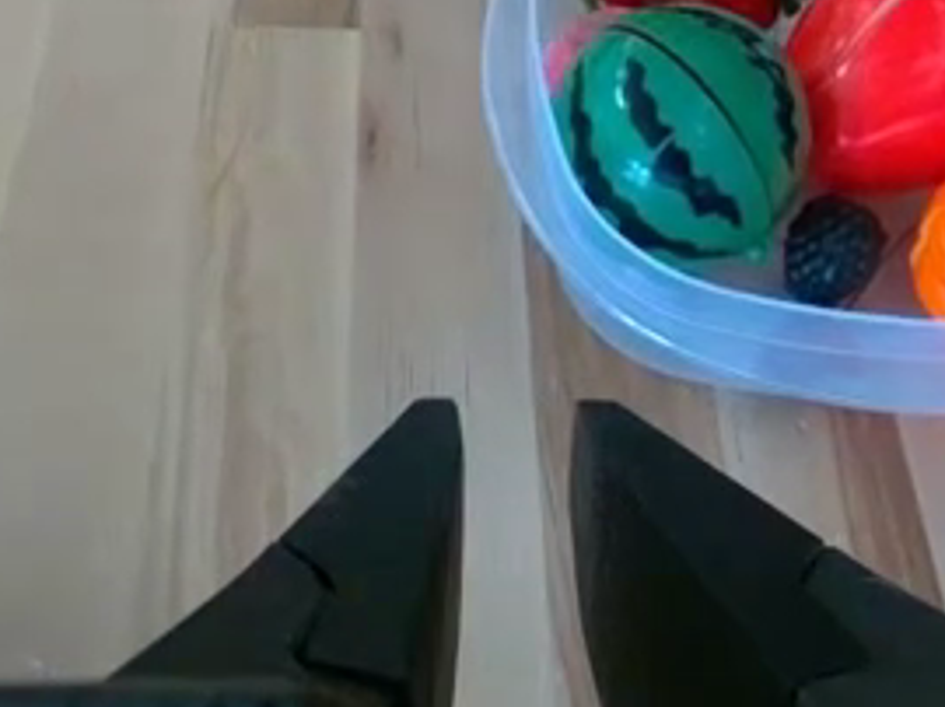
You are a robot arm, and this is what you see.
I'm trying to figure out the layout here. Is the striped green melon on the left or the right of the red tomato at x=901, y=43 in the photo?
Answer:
left
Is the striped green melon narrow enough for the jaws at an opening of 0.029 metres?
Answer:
no
